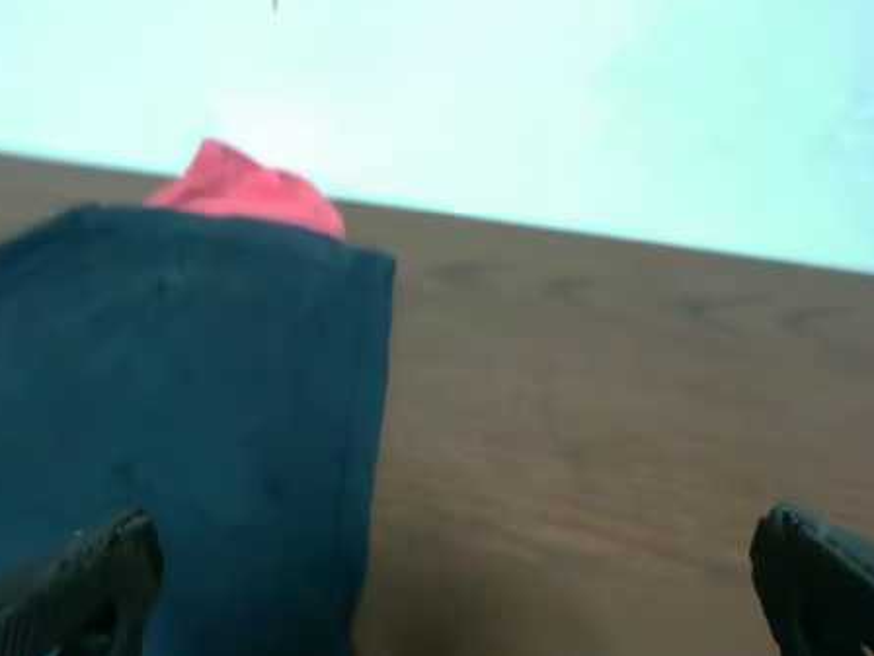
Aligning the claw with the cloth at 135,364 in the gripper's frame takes 161 millimeters left and 87 millimeters down.
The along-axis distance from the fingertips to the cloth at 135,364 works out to 198 millimeters.
